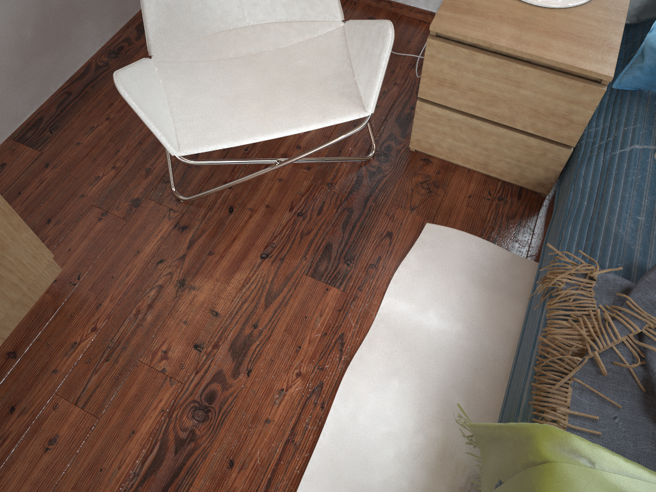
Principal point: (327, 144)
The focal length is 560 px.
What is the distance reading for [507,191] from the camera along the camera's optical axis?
5.48 ft

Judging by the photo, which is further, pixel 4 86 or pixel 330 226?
pixel 4 86

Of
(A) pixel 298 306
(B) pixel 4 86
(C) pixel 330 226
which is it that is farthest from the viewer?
(B) pixel 4 86

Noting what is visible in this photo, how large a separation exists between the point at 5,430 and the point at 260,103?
38.3 inches

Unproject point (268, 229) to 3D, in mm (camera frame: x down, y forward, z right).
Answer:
(244, 1600, -170)

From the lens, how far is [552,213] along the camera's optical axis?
1.62 m

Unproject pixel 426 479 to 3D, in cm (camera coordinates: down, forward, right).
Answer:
(72, 121, 21)

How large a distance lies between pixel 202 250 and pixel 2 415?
588 mm

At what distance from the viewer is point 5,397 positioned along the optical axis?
1.33m

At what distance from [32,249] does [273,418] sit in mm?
665

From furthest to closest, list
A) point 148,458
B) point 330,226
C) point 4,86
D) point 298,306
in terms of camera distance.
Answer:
point 4,86, point 330,226, point 298,306, point 148,458

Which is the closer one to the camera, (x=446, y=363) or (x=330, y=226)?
(x=446, y=363)

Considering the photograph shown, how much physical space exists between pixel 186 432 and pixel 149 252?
19.1 inches

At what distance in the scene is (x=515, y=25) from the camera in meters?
1.35

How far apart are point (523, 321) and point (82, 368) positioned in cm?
110

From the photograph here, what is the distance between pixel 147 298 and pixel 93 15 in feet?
3.51

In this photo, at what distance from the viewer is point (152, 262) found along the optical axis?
1.54 m

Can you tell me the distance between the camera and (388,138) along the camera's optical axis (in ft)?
5.90

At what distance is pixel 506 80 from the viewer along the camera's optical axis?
1372mm

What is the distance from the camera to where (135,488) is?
1213mm

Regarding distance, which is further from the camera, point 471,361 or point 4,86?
point 4,86

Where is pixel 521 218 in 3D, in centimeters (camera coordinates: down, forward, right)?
(21, 161, 56)

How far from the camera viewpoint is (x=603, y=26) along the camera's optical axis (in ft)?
4.41
